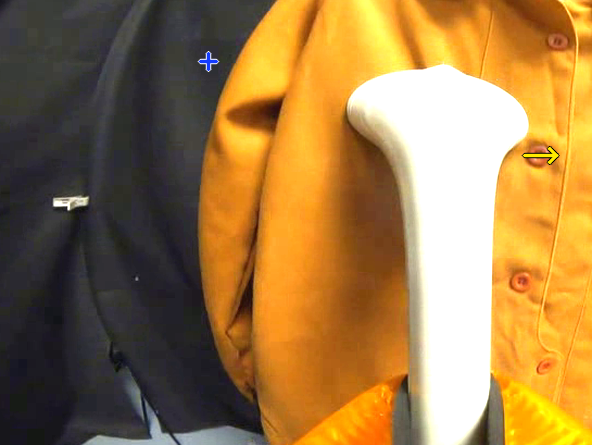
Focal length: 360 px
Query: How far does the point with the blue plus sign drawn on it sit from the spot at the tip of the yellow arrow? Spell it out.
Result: seven hundred three millimetres
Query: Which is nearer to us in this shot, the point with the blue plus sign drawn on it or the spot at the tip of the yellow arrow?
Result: the spot at the tip of the yellow arrow
